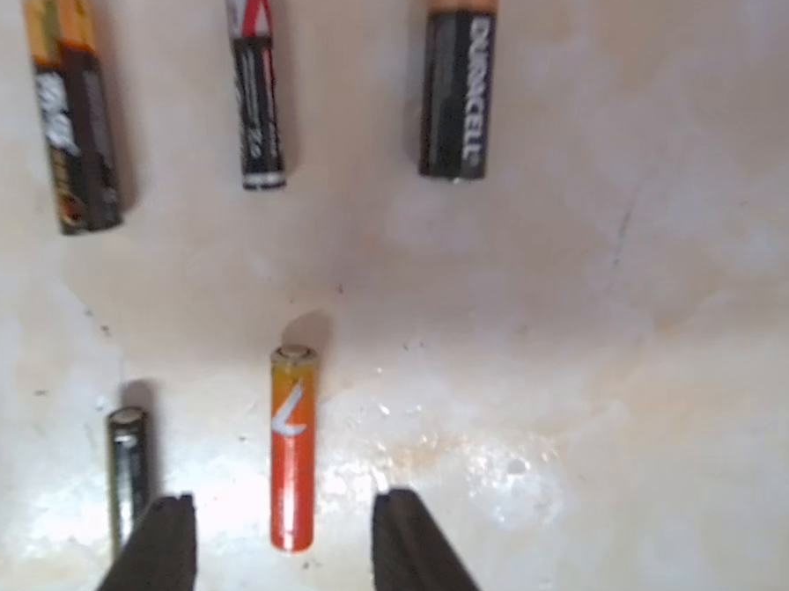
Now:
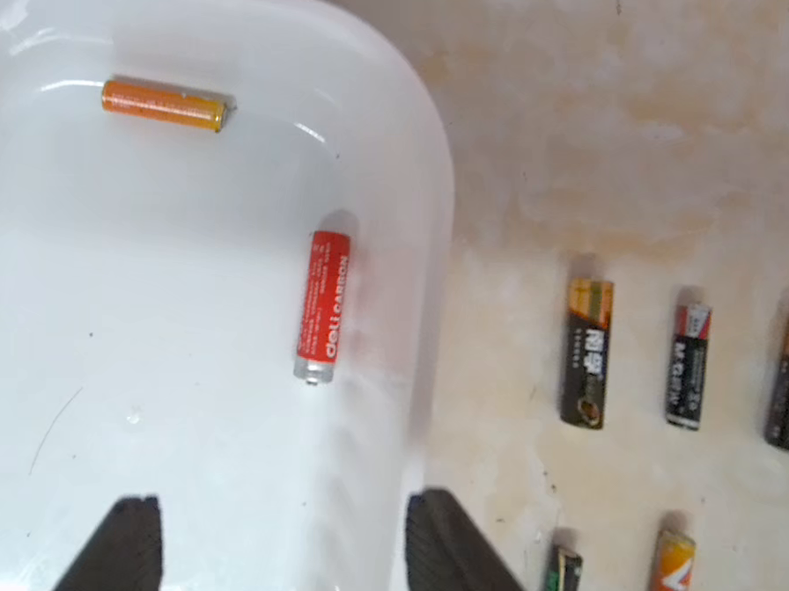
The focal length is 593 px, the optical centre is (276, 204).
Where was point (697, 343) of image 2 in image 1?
[248, 44]
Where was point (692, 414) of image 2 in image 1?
[266, 163]
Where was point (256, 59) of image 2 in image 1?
out of view
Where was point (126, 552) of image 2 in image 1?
on the gripper
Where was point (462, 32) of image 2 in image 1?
out of view
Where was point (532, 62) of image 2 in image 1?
out of view
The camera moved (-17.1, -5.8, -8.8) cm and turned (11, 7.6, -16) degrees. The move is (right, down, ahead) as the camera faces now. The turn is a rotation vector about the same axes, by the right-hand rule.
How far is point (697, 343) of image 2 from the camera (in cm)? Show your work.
In image 1: (248, 44)
Lens distortion: small, but non-square pixels can throw off triangulation
Depth ≈ 21.7 cm
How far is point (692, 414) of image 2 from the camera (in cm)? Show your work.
In image 1: (266, 163)
Lens distortion: small, but non-square pixels can throw off triangulation
Depth ≈ 21.4 cm
